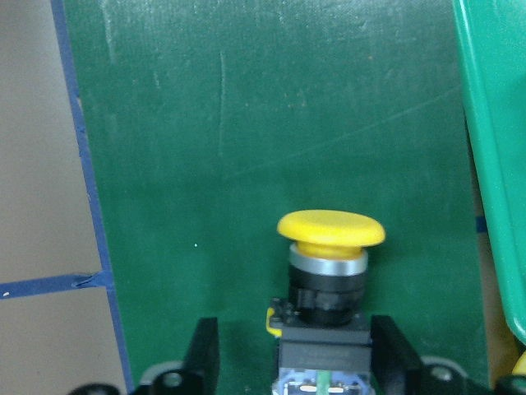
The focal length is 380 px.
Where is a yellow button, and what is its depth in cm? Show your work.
Location: (325, 234)
Edge pixels: (277, 231), (385, 237)
Span in pixels = sqrt((385 - 277)^2 + (237 - 231)^2) = 108 px
Actual span: about 3.9 cm
Distance = focal length * actual span / span in pixels = 380 * 3.9 / 108 = 13.7 cm
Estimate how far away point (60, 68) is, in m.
0.22
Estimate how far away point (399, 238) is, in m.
0.15
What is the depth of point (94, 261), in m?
0.23
